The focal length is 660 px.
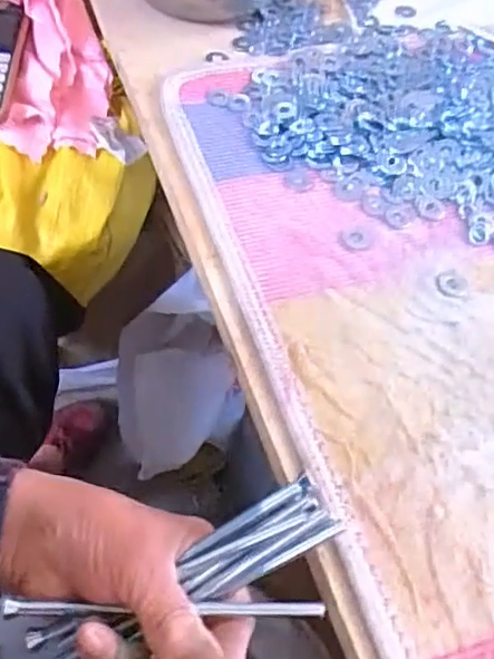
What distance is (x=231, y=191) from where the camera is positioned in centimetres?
44.6

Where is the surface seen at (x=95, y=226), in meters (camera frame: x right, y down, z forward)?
(-0.128, -0.087, 0.548)

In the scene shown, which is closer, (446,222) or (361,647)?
(361,647)

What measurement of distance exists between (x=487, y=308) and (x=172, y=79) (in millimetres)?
280

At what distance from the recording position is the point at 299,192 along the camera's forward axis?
0.460 m

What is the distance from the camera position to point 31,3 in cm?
51.8

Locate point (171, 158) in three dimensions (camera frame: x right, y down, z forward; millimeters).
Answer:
(-53, -118, 452)

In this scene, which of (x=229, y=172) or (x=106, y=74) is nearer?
(x=229, y=172)

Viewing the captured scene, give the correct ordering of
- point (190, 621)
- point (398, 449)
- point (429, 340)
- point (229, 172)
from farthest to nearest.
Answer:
point (229, 172) > point (429, 340) > point (398, 449) > point (190, 621)

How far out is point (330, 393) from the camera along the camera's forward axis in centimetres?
37.6

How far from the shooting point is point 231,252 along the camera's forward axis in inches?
16.31

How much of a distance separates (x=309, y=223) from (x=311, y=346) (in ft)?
0.325

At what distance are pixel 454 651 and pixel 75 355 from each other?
1.661ft

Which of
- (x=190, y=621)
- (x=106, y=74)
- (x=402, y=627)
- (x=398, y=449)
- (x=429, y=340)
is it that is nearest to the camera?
(x=190, y=621)

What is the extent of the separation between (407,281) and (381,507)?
152 mm

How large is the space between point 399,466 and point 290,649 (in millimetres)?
351

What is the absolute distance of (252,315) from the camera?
1.287ft

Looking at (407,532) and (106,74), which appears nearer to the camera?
(407,532)

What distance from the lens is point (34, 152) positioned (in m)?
0.535

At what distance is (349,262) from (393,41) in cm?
25.6

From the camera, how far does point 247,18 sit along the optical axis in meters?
0.556

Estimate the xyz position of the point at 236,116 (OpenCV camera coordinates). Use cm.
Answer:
(-0.8, -15.8, 48.5)

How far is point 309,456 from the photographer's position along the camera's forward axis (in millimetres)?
353
